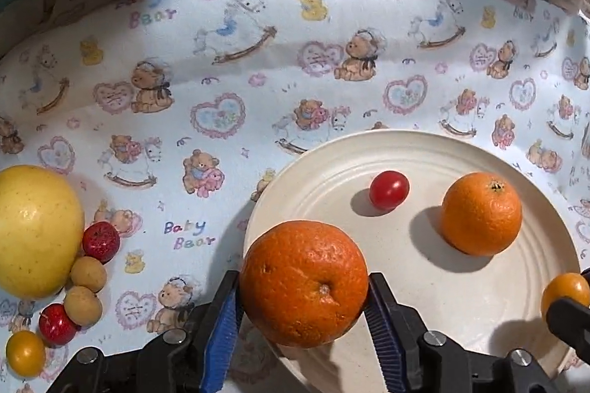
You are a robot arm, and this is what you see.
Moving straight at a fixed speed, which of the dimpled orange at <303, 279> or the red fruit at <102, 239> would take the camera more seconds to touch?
the red fruit

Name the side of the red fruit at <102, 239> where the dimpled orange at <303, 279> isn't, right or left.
left

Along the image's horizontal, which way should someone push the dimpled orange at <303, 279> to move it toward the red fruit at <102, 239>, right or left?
left

